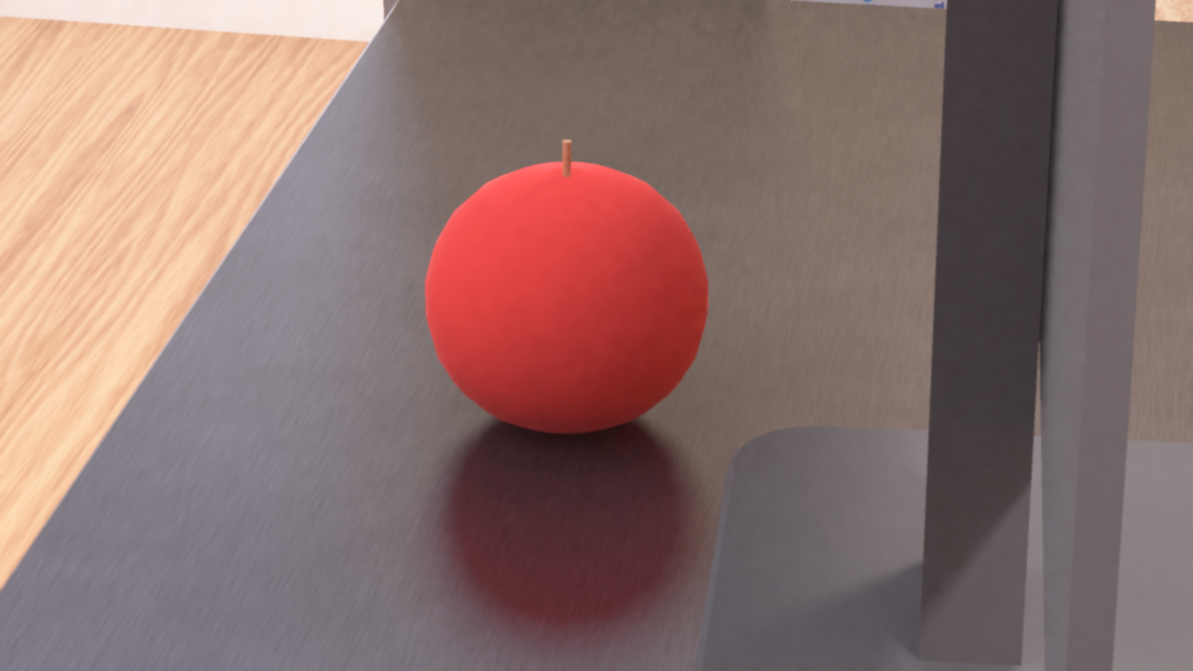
<question>What is the depth value of point 498,45? [mm] Tell me briefly.</question>
<answer>Maybe 1383 mm.</answer>
<question>Point 1189,664 or point 307,405: which one is nearer the camera? Tell me briefly.</question>
<answer>Closer: point 1189,664</answer>
<question>Could you figure out which of point 1150,206 and point 612,631 is farther away? Answer in a sentence.</question>
<answer>I'd go with point 1150,206.</answer>
<question>How far away does point 59,208 sit from the point where this was shot? [mm] Answer in a sentence.</question>
<answer>I'd estimate 3552 mm.</answer>
<question>Give the depth of point 274,656 relative to the camera. [mm] Tell me briefly.</question>
<answer>947 mm from the camera.</answer>
<question>Report the point-to-point distance between point 612,631 and point 1189,664. [mm] Tell me briefly.</question>
<answer>Close to 146 mm.</answer>
<question>How far would I have to move to get from point 274,656 to point 59,208 in a straight line? [mm] Tell me briefly.</question>
<answer>Roughly 2647 mm in a straight line.</answer>
